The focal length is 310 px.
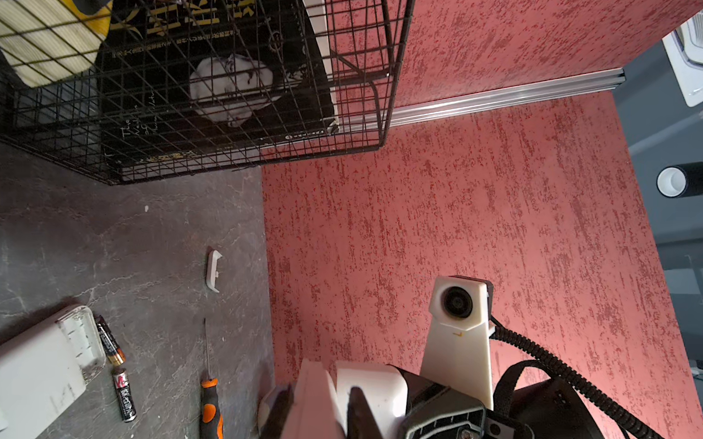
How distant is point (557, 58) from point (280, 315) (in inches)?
33.87

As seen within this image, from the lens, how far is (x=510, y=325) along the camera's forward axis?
30.67 inches

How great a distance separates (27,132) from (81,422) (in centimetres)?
19.4

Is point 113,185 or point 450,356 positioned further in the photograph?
point 113,185

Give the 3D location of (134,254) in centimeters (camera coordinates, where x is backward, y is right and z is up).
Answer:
(-28.2, -21.4, -3.3)

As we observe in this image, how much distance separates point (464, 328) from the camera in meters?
0.216

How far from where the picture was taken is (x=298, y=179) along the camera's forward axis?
84.5 cm

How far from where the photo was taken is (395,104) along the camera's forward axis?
83.2 cm

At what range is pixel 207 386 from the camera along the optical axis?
369 mm

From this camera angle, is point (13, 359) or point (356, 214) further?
point (356, 214)

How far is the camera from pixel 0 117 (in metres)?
0.172

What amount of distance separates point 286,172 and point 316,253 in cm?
22.9

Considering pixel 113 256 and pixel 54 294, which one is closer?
pixel 54 294

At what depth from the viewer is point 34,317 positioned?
0.179 meters

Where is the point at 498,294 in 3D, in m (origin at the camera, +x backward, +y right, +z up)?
(-0.791, 0.354, -0.173)

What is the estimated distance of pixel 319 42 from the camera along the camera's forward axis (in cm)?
24.0

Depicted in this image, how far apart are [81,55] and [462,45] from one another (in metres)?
0.651

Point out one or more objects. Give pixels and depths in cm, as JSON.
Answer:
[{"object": "orange-and-black screwdriver", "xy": [210, 415], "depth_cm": 35.6}]
